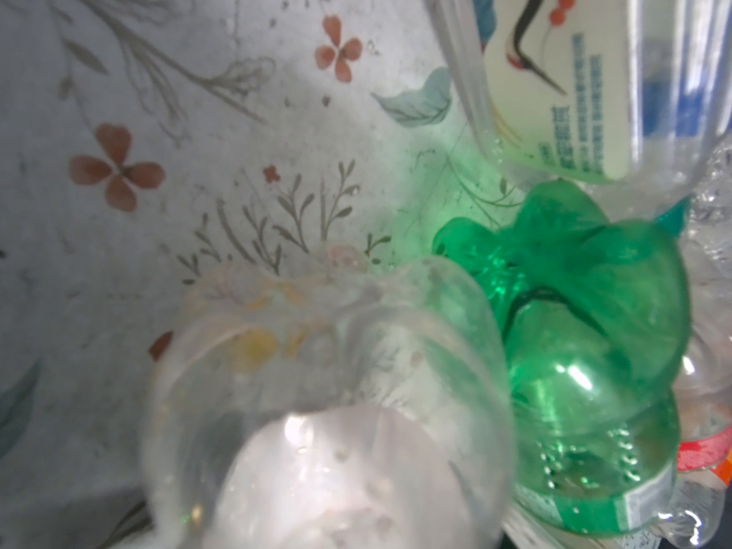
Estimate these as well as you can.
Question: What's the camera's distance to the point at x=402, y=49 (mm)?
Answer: 94 millimetres

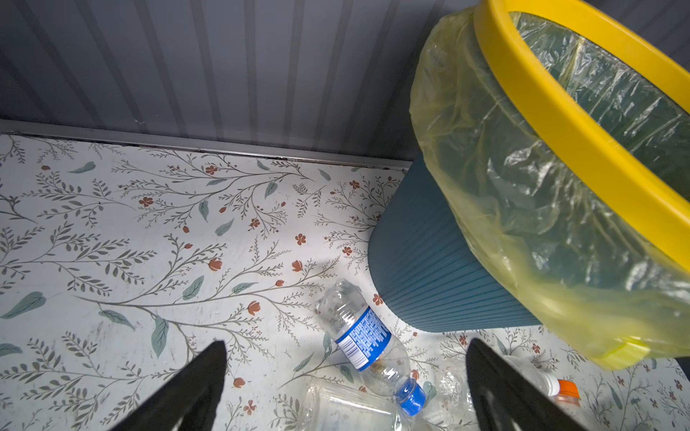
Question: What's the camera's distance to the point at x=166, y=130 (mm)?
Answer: 404 millimetres

